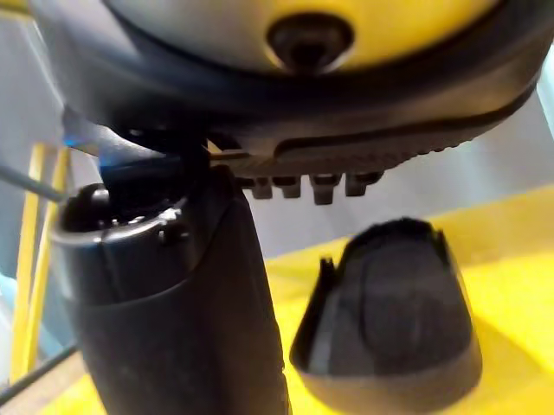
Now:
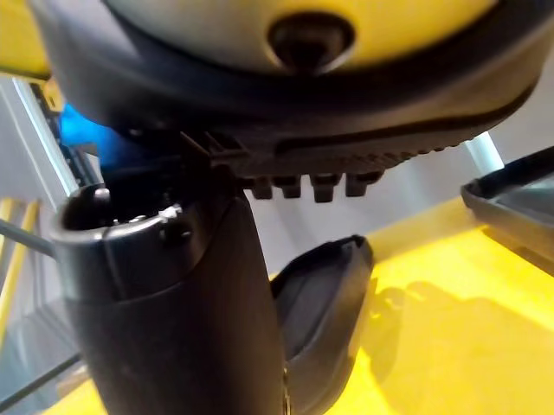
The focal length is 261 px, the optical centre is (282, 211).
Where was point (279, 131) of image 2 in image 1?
on the gripper
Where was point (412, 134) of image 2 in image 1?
on the gripper
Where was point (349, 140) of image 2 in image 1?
on the gripper
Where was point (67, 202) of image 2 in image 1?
on the gripper
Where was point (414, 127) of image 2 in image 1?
on the gripper
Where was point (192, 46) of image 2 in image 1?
on the gripper
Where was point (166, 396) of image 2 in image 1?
on the gripper
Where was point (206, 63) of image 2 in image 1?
on the gripper
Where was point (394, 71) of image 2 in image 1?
on the gripper
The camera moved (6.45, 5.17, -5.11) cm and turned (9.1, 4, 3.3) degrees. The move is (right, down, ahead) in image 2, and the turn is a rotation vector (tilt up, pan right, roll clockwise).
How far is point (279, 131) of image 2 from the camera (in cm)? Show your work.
Same point in image 1: it moves with the camera, so can't triangulate
Depth by eye ≈ 5.6 cm
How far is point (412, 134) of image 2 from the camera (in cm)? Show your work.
Same point in image 1: it moves with the camera, so can't triangulate
Depth by eye ≈ 6.1 cm
